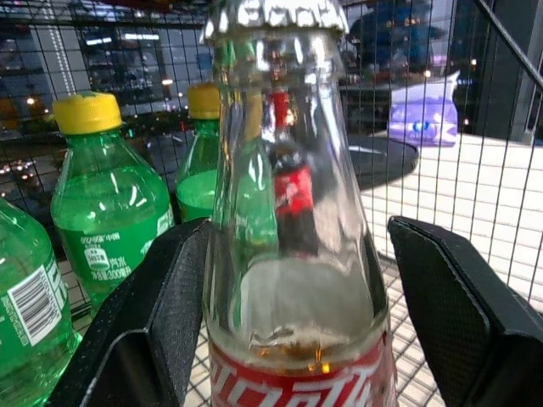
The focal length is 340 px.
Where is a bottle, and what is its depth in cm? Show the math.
Location: (110, 205)
Edges: (53, 217), (155, 172)
Apparent size = sqrt((155 - 53)**2 + (217 - 172)**2) = 111 px
Real size ~ 5.7 cm
Depth = focal length * real size / apparent size = 340 * 5.7 / 111 = 17.5 cm
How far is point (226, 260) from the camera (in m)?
0.081
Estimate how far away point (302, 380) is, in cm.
7.8
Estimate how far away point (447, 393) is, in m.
0.071
